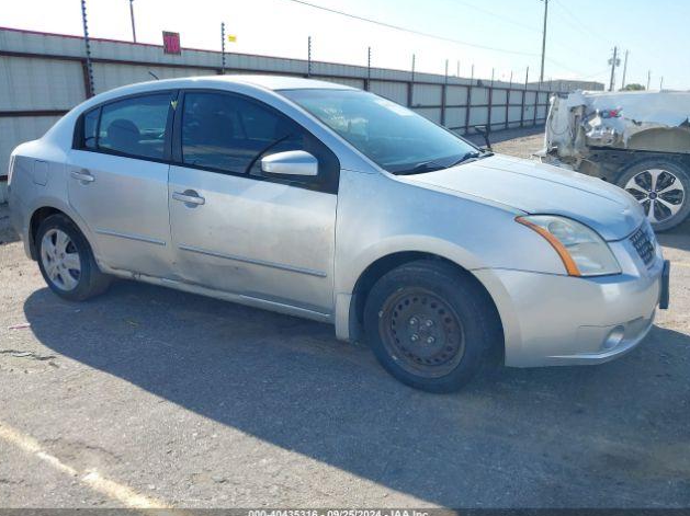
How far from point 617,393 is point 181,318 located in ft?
9.66

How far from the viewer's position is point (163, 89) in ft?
13.8

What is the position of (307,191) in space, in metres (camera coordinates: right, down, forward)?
(-0.21, -0.38, 3.49)

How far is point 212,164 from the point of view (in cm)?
386

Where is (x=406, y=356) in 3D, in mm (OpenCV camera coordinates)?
(339, 546, 3425)

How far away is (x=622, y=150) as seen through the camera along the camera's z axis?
7501mm

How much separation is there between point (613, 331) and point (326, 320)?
155 centimetres

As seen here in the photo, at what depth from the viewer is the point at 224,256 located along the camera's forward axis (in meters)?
3.82

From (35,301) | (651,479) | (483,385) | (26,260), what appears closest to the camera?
(651,479)

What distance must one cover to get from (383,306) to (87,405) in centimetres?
166

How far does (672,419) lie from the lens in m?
3.12

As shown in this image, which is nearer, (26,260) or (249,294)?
(249,294)

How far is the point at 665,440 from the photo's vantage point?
2.92m

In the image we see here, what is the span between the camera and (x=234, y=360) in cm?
382

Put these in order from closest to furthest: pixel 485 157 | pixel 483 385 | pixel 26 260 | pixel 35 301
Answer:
pixel 483 385
pixel 485 157
pixel 35 301
pixel 26 260

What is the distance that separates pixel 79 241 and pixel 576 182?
11.5 feet

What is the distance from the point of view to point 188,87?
4098 millimetres

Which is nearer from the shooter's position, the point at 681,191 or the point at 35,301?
the point at 35,301

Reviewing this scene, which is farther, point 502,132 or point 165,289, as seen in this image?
point 502,132

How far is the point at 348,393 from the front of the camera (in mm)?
3395

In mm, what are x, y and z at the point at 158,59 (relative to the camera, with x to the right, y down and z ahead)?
(-3821, -4068, 12696)

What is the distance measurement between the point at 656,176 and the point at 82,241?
20.6 feet

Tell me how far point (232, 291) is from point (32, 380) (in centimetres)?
125
